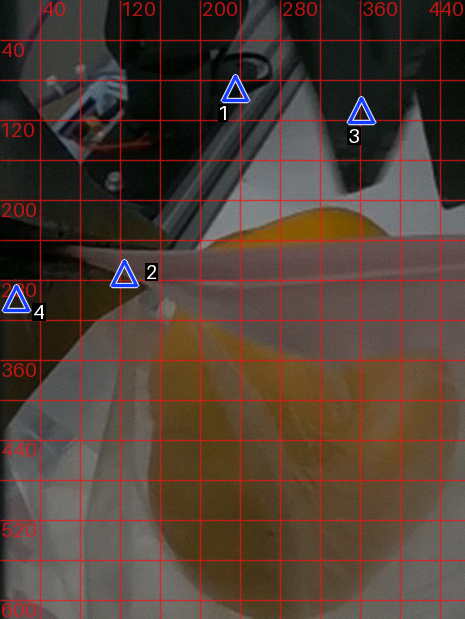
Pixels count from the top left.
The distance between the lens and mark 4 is 7.6 centimeters.
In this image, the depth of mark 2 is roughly 10.9 centimeters.
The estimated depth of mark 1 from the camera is 65.2 centimeters.
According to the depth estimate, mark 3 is 22.4 centimeters from the camera.
